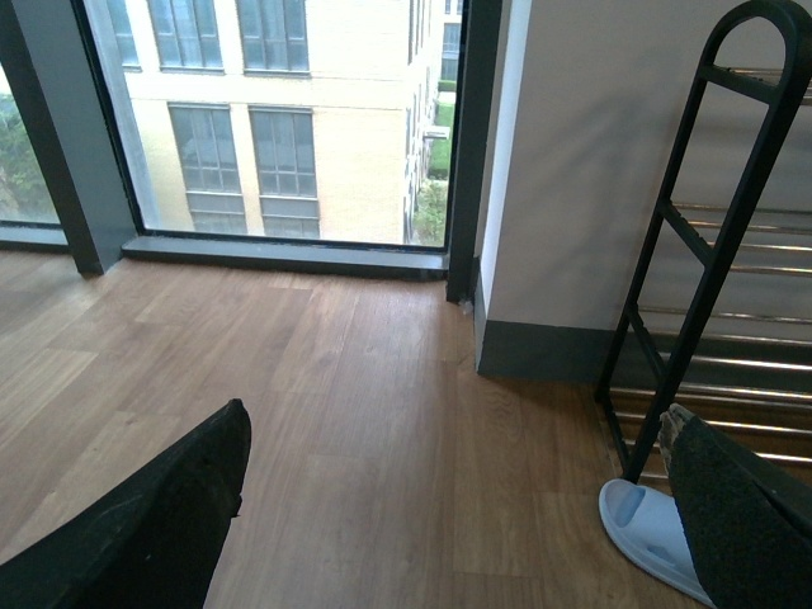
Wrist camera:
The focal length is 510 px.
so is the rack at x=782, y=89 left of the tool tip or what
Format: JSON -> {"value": false}
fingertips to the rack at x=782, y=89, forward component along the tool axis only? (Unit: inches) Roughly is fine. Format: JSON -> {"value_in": 14}
